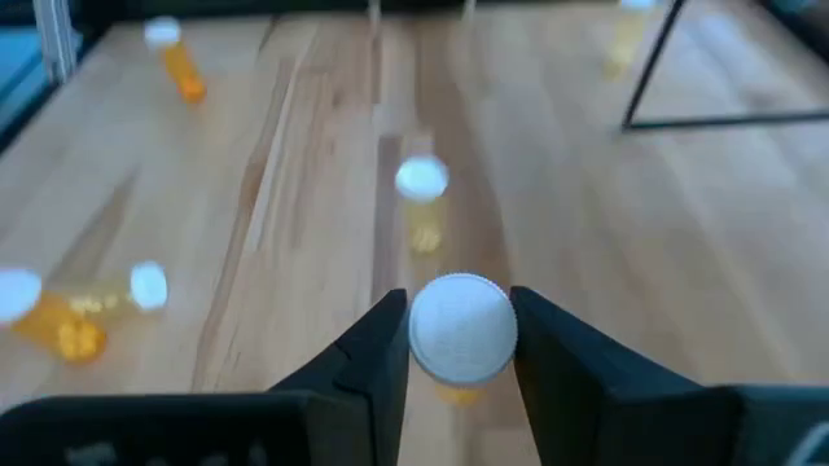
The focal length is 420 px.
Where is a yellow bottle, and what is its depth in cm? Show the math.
Position in the image: (39, 316)
Endpoints: (34, 342), (59, 295)
Size in the image = sqrt((59 - 34)**2 + (342 - 295)**2) = 53 px
Physical size ~ 2.7 cm
Distance from the camera = focal length * physical size / size in the image = 420 * 2.7 / 53 = 21.4 cm
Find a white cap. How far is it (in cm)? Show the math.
Position in the image: (461, 317)
Endpoints: (463, 273), (463, 385)
Size in the image = 385 - 273 = 112 px
Physical size ~ 2.6 cm
Distance from the camera = focal length * physical size / size in the image = 420 * 2.6 / 112 = 9.8 cm
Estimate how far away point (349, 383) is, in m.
0.061
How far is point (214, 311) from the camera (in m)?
0.251
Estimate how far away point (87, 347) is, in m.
0.232
